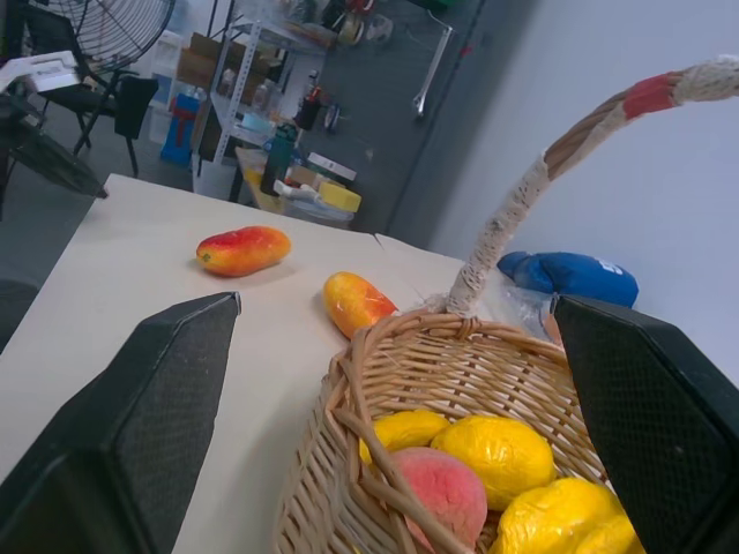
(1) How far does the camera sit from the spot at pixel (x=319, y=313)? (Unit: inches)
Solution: 19 in
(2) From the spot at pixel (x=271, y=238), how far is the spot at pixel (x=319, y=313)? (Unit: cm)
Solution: 9 cm
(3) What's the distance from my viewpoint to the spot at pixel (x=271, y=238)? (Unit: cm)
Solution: 49 cm
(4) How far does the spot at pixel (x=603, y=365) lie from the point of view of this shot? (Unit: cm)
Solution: 8 cm
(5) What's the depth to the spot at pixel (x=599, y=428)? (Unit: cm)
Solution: 8 cm
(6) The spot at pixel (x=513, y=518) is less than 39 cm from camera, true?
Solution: Yes
